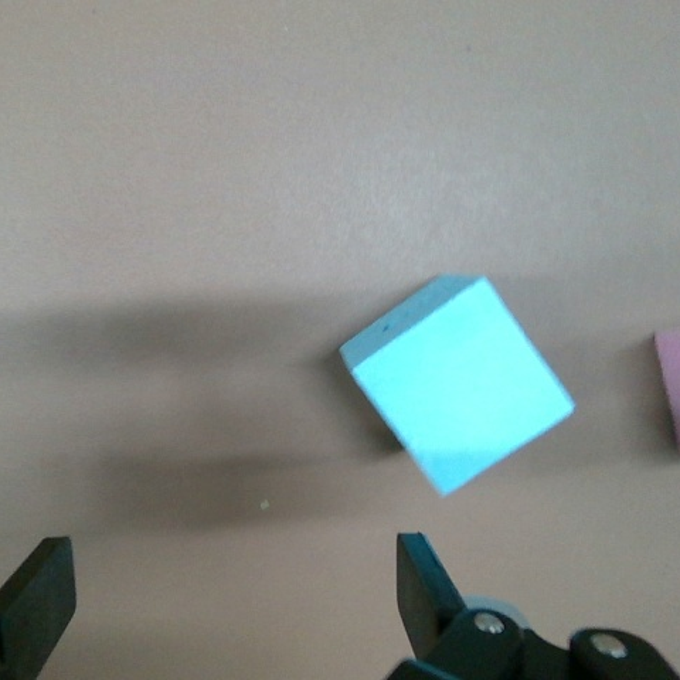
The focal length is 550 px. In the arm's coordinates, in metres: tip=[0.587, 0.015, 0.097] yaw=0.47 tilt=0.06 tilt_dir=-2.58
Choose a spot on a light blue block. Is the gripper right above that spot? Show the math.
Light blue block: at (458, 380)
Spot straight below the gripper: (261, 440)
Gap right in the image ≈ 0.078 m
Gap up in the image ≈ 0.040 m
Image right, in the arm's axes = (cos(yaw), sin(yaw)) = (cos(0.47), sin(0.47)) = (0.892, 0.453)
Image up, in the arm's axes = (-sin(yaw), cos(yaw)) = (-0.453, 0.892)
Move = gap right × image right + gap up × image up = 0.078 × (0.892, 0.453) + 0.040 × (-0.453, 0.892) = (0.051, 0.071) m
New position = tip + move = (0.587, 0.015) + (0.051, 0.071) = (0.638, 0.086) m
Distance to move = √(0.051² + 0.071²) = 0.087 m
Lined up (within 0.02 m)? 0.087 ≥ 0.02, so no
